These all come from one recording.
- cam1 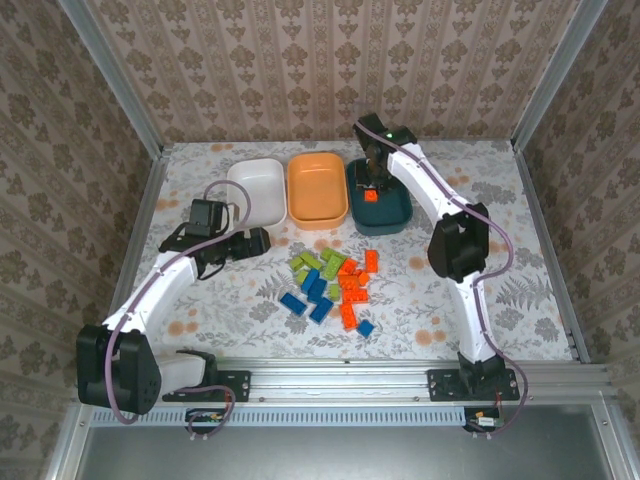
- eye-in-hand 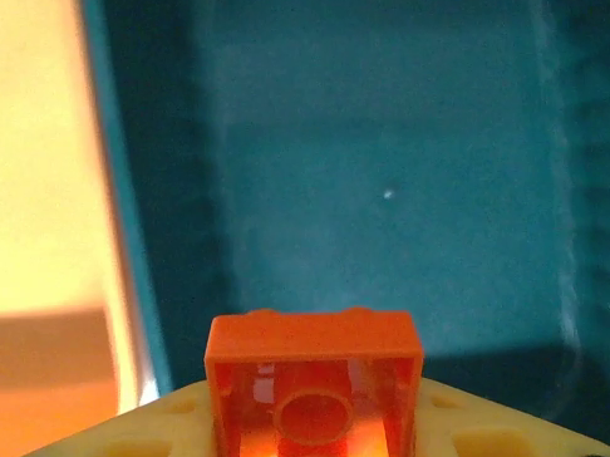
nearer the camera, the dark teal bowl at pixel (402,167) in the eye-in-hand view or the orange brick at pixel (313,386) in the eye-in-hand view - the orange brick
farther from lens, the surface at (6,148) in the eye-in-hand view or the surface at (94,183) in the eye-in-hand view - the surface at (6,148) in the eye-in-hand view
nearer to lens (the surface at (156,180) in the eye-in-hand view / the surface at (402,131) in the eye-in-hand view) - the surface at (156,180) in the eye-in-hand view
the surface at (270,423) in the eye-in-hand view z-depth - 3.0 inches
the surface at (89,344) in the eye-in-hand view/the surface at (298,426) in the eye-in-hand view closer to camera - the surface at (298,426) in the eye-in-hand view
